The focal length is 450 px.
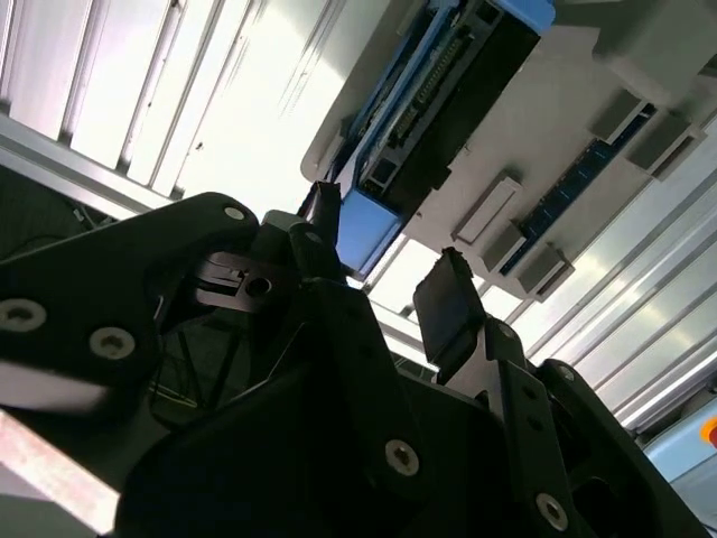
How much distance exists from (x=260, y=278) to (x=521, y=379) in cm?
6.2

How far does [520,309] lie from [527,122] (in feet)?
0.514

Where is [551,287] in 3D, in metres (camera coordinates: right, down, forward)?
(0.142, 0.015, 0.321)

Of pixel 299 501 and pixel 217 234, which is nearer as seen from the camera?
pixel 299 501

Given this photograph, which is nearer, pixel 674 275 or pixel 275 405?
pixel 275 405

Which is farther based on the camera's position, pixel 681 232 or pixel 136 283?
pixel 681 232

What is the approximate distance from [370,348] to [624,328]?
0.375 metres

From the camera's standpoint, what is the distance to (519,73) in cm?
26.8

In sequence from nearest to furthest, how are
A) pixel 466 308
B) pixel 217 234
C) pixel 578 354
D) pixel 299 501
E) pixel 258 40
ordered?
pixel 299 501
pixel 217 234
pixel 466 308
pixel 258 40
pixel 578 354

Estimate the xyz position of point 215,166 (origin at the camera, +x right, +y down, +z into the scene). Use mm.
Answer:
(-98, -70, 310)

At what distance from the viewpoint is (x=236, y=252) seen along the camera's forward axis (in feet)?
0.326

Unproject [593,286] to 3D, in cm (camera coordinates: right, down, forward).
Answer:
(19.1, 1.6, 35.7)

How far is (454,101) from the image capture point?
0.452 feet

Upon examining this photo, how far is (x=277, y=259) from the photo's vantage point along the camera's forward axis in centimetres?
10.7

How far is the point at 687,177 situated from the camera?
30.9 cm

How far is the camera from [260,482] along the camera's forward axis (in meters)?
0.060

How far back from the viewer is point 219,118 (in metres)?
0.294

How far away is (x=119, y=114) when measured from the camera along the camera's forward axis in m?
0.292

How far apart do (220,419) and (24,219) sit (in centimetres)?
150.5

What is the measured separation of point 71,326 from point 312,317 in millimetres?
41

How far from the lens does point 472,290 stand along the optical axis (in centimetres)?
13.5

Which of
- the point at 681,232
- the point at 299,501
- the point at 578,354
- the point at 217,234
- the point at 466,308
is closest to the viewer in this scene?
the point at 299,501

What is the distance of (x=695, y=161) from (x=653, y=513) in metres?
0.308
